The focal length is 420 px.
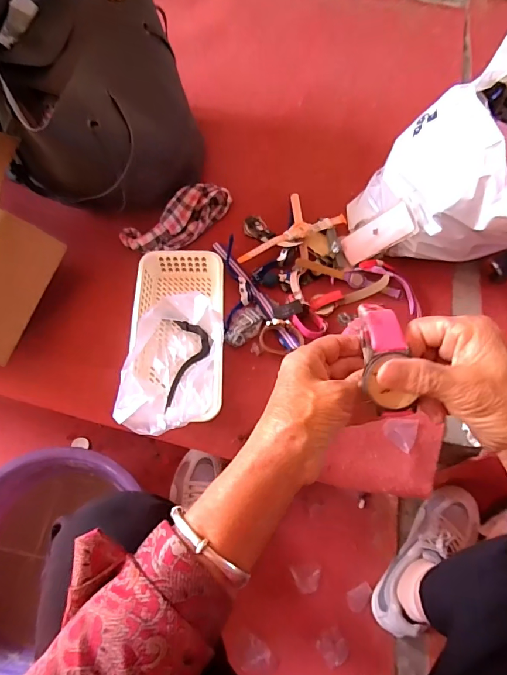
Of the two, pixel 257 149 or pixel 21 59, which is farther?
pixel 257 149

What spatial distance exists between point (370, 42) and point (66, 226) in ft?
2.800

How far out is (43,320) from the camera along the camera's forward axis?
0.608 m

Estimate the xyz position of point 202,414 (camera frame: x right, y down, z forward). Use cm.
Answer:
(-6.4, 9.7, 52.1)

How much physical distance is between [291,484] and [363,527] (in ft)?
1.708

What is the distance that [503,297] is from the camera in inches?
26.64

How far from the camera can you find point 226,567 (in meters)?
0.242

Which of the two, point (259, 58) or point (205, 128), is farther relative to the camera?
point (259, 58)

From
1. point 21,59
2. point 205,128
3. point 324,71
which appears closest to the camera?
point 21,59

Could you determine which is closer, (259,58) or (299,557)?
(299,557)

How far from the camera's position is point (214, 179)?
78.1cm

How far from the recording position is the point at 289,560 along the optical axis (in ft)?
2.255

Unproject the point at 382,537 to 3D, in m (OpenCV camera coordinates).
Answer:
(0.215, 0.336, 0.696)

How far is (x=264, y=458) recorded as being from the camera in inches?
9.81

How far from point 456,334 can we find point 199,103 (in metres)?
0.819

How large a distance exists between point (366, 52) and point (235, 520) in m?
1.121

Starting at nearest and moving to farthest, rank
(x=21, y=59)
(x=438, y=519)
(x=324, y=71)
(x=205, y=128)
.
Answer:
(x=21, y=59), (x=438, y=519), (x=205, y=128), (x=324, y=71)

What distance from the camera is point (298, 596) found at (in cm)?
66.4

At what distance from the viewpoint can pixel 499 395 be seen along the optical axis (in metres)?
0.239

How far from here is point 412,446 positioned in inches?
23.65

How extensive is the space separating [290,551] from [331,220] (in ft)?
1.858

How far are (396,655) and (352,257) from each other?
2.072 ft

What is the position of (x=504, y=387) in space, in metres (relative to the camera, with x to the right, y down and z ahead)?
(0.146, 0.029, 0.241)
